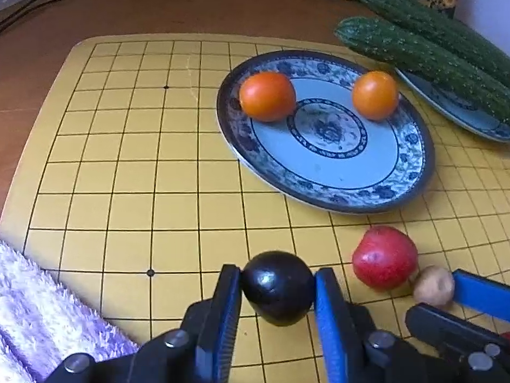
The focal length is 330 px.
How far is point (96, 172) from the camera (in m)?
0.167
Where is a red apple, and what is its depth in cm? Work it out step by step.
Location: (385, 256)
Edges: (367, 285), (402, 232)
Size in the image = √((402 - 367)² + (285 - 232)²) = 64 px
Real size ≈ 2.9 cm
Distance = focal length × real size / size in the image = 330 × 2.9 / 64 = 15.0 cm
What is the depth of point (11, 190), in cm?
14.7
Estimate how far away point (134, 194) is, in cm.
16.4
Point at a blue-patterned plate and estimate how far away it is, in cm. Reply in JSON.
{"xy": [331, 159], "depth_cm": 19.9}
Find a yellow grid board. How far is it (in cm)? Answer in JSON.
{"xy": [127, 183], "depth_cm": 16.7}
